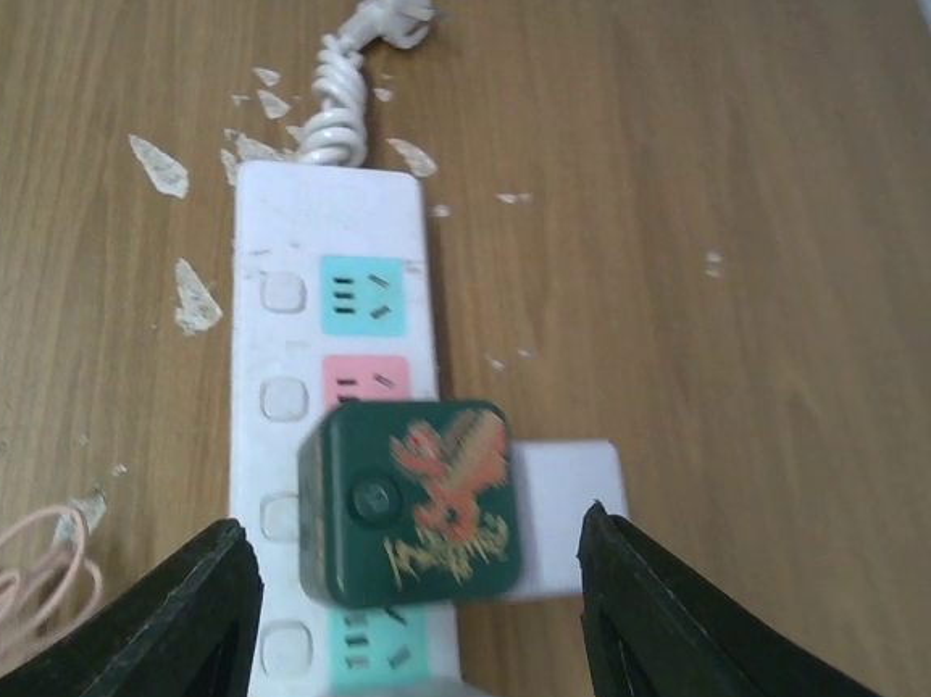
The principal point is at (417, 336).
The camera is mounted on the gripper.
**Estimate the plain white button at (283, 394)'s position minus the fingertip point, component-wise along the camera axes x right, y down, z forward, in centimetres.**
(-4.9, -1.2, 13.4)

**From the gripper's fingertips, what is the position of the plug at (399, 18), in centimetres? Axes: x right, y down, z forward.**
(-1.0, -19.6, 22.6)

